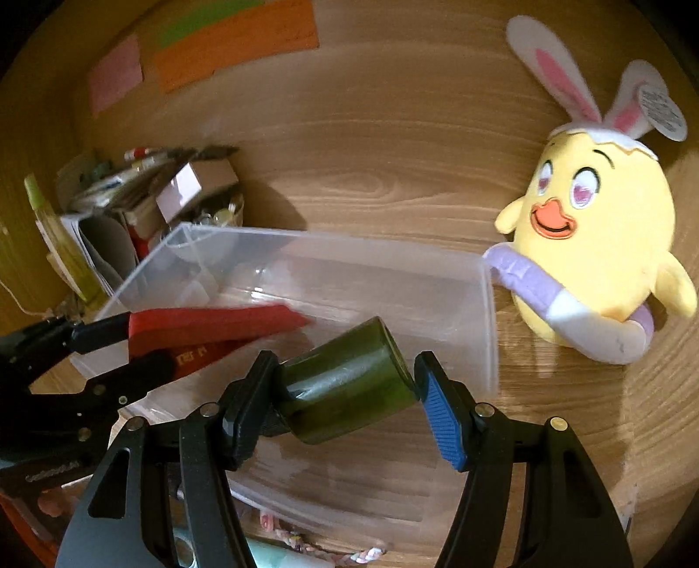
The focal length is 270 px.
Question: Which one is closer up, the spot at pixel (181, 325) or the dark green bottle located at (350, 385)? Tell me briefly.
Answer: Closer: the dark green bottle located at (350, 385)

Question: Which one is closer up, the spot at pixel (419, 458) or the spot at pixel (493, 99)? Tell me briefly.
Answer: Closer: the spot at pixel (419, 458)

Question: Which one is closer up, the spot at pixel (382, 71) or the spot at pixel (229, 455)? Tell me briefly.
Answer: Closer: the spot at pixel (229, 455)

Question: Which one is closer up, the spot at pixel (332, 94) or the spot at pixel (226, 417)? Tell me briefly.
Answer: Closer: the spot at pixel (226, 417)

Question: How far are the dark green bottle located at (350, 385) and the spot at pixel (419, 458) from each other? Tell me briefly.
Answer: Roughly 9.1 cm.

